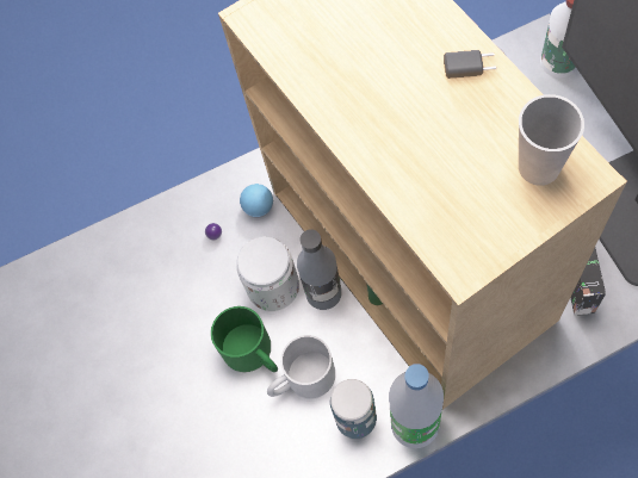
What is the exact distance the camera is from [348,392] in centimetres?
133.9

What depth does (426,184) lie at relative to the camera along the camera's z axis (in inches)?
40.91

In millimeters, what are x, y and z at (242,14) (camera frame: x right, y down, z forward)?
(-94, -276, 1150)

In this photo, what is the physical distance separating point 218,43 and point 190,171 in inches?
17.44

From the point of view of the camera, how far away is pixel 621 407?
2344mm

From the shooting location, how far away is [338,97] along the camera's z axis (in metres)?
1.09

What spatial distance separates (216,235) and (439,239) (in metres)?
0.64

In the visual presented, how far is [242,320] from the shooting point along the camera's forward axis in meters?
1.51

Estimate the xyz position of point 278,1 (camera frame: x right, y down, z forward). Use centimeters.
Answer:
(-5.0, -29.4, 115.3)

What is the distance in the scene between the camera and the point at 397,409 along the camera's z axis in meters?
1.26

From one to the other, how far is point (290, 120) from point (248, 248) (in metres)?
0.26

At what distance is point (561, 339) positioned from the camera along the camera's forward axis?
58.18 inches

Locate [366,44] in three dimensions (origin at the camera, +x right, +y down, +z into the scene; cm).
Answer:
(5.8, -23.5, 111.8)

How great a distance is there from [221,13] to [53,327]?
2.191ft

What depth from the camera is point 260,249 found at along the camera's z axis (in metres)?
1.45

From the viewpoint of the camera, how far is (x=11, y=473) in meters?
1.48

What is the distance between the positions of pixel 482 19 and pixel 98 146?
1.22m

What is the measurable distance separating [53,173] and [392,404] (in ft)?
5.81
